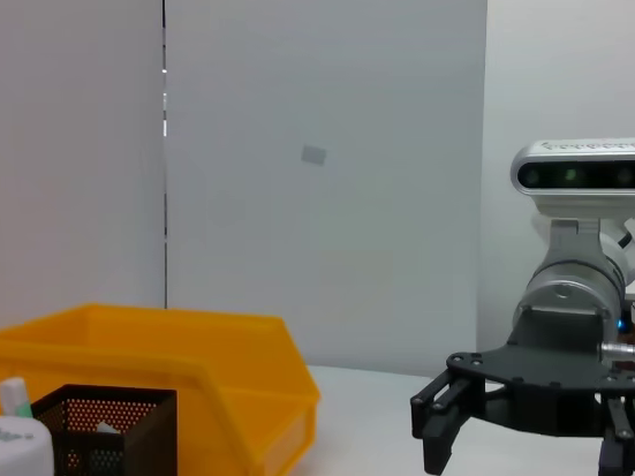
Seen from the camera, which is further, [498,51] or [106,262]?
[498,51]

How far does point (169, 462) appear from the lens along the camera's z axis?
398 mm

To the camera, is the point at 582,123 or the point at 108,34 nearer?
the point at 108,34

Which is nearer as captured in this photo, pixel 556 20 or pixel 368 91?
pixel 368 91

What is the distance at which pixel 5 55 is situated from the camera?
62.8 centimetres

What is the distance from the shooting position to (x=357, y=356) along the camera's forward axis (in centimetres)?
86.5

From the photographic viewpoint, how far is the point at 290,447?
50.0 centimetres

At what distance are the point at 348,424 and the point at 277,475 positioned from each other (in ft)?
0.680

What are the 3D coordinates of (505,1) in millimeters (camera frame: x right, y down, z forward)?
(676, -852, 2551)

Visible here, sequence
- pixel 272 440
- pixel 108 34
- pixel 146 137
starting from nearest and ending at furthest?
pixel 272 440, pixel 108 34, pixel 146 137

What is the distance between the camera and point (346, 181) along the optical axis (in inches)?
33.46

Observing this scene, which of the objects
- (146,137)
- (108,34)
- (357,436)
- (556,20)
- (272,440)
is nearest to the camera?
(272,440)

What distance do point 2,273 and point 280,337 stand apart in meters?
0.272

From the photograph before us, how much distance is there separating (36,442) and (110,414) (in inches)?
10.97

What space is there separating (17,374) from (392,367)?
0.482 m

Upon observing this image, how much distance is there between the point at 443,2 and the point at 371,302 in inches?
14.15

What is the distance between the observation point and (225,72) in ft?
2.867

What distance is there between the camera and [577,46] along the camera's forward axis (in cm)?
250.8

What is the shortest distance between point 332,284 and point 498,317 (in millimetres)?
1939

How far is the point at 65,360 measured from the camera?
0.463 meters

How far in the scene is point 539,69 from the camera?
8.372 ft

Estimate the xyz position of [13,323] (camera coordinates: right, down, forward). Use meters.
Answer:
(-0.281, 0.079, 0.652)

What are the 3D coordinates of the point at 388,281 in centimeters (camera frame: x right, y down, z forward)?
(8.6, 5.3, 84.8)
